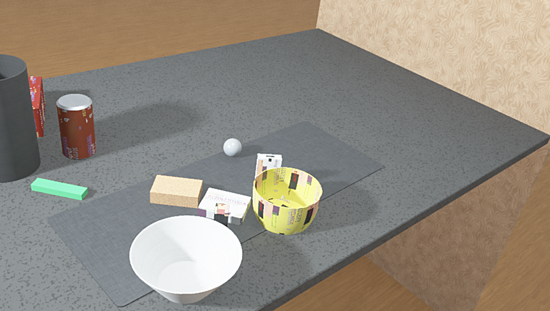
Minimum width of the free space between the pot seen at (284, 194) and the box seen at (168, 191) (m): 0.10 m
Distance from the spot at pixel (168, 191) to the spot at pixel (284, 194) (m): 0.22 m
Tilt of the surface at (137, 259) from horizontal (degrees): 59 deg
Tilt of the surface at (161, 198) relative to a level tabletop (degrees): 90 deg
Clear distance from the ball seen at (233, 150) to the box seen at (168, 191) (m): 0.13 m
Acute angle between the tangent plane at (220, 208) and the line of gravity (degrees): 90 deg
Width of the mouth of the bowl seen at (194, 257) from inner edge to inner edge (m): 0.16 m
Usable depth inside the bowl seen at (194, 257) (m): 0.06 m
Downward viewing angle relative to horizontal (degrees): 32 deg
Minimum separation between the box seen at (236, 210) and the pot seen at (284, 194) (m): 0.01 m
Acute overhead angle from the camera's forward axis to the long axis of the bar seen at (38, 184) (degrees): 84 deg
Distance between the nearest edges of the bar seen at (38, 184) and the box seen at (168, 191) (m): 0.12 m
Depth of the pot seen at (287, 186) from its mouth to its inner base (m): 0.07 m
